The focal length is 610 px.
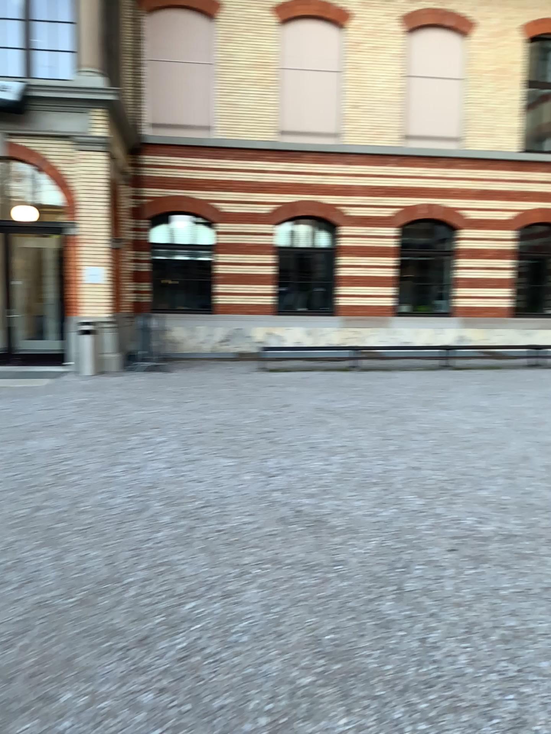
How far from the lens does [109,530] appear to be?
3961 millimetres

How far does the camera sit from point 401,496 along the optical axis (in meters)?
4.65

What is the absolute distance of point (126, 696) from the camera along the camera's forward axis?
7.73 feet

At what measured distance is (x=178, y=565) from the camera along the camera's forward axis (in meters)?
3.49

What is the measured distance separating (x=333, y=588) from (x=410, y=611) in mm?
429

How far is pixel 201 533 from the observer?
3941 millimetres

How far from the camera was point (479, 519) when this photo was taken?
4.20m

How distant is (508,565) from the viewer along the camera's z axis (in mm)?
3527

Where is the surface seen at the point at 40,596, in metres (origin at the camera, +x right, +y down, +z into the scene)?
(-1.21, 1.23, 3.13)

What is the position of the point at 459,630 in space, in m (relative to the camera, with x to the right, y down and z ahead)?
(0.86, 1.27, 2.83)

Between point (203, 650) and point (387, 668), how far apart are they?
2.59 ft

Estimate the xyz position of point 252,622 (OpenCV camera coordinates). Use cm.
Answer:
(-10, 125, 288)

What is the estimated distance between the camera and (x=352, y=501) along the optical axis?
454cm

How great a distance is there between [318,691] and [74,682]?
98 cm

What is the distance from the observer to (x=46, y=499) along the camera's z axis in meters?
4.49
